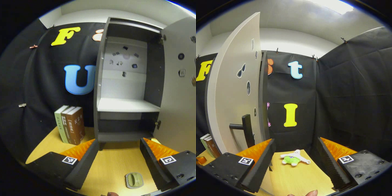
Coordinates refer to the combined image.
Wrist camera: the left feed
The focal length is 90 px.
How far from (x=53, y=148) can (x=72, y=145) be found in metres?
0.151

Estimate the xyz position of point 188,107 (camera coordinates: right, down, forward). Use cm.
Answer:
(32.6, 4.2, 18.8)

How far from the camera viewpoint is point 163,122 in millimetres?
337

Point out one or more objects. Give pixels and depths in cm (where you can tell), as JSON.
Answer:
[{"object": "cabinet", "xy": [125, 109], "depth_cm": 39.2}, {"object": "table", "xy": [114, 168]}]

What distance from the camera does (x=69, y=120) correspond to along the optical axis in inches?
19.80

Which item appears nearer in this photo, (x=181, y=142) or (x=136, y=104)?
(x=181, y=142)

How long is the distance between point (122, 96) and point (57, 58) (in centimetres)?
76.0

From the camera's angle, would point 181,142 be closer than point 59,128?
Yes

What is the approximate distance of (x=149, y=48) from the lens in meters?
0.537

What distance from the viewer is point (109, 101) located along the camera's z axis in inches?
22.50

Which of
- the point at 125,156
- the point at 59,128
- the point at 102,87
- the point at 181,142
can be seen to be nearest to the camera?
the point at 181,142

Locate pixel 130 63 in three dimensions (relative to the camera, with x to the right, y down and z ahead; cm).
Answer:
(25.2, -33.2, 63.3)

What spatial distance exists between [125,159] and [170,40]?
0.815 meters

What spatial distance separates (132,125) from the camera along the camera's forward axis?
1.786ft

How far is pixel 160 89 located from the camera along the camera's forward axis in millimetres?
423

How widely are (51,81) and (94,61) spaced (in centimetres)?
47.6

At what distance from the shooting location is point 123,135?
438 millimetres

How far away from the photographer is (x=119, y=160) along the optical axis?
360 millimetres
